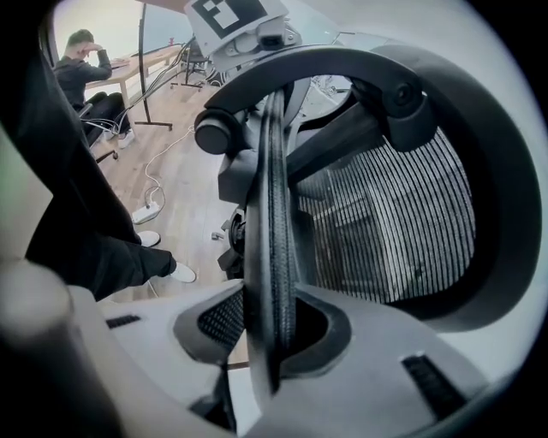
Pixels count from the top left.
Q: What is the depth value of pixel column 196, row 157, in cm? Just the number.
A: 116.9
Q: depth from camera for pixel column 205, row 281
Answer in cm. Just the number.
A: 86.0
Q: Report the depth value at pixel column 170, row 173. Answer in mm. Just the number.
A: 1006
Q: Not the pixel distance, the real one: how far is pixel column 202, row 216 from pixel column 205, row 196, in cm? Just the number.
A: 19.9
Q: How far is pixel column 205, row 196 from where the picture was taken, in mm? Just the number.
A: 1086
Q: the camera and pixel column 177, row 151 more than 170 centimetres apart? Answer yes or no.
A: no
